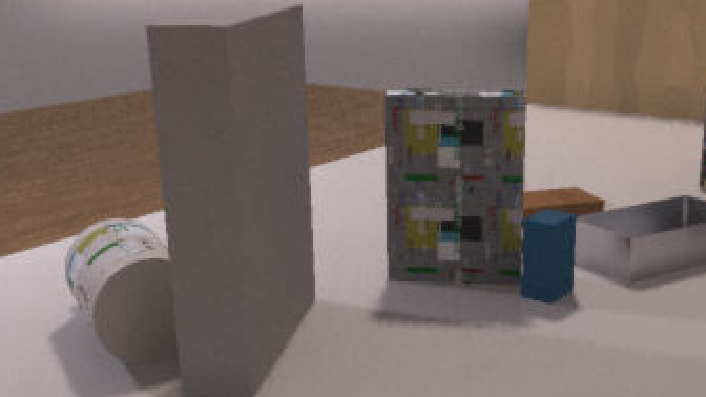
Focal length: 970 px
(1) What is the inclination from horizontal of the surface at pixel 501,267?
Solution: around 90 degrees
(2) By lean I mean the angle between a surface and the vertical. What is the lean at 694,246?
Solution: around 0 degrees
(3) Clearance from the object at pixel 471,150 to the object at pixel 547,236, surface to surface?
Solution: around 1.4 cm
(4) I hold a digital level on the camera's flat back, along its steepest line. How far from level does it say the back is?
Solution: around 75 degrees
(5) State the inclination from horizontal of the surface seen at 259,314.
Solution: around 90 degrees
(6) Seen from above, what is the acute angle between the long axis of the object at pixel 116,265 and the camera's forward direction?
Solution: around 24 degrees
